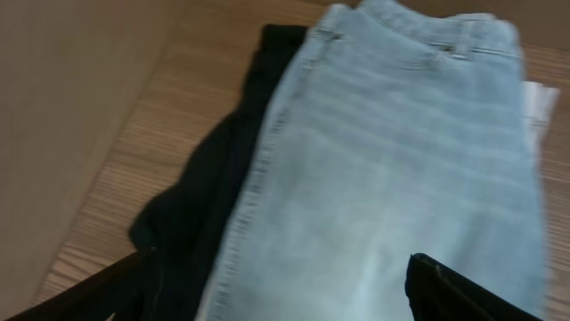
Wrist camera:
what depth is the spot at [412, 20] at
29.0 cm

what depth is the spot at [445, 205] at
21.9 cm

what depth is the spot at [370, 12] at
29.3 cm

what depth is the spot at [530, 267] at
20.8 cm

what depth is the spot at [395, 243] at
21.7 cm

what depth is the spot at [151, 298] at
9.0 cm

